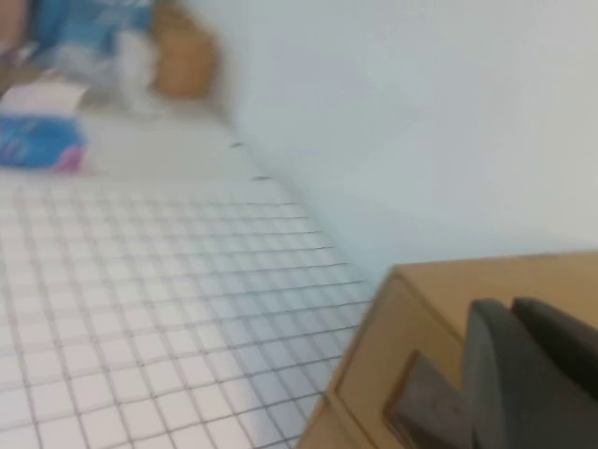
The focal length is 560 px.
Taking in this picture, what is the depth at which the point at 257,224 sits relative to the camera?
1015 mm

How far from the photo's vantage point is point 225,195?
3.485 ft

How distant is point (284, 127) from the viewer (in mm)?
1071

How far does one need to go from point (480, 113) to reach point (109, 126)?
0.74 metres

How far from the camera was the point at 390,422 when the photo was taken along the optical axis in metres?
0.42

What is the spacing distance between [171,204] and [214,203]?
0.276 ft

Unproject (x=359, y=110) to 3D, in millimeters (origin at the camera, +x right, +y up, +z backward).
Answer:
(108, 191, -899)

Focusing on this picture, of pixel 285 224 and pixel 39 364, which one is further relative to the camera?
pixel 285 224

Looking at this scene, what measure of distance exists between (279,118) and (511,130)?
1.637 ft

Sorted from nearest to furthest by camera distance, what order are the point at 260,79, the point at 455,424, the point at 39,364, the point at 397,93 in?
1. the point at 455,424
2. the point at 39,364
3. the point at 397,93
4. the point at 260,79

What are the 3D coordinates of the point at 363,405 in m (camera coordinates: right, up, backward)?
(0.055, -0.135, -0.439)

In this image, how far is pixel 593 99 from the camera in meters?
0.60

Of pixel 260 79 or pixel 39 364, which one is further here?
pixel 260 79

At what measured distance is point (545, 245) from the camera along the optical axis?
2.170 feet

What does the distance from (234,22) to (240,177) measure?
1.124 feet

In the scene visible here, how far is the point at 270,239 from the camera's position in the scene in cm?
98.4

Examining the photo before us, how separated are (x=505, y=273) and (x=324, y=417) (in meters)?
0.20

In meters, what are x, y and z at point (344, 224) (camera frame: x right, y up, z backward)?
(0.088, 0.010, -0.941)

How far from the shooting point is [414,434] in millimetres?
409

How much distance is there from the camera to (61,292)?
716mm

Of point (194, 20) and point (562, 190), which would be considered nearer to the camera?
point (562, 190)

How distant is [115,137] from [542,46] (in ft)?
2.58

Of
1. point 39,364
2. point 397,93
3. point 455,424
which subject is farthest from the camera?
point 397,93
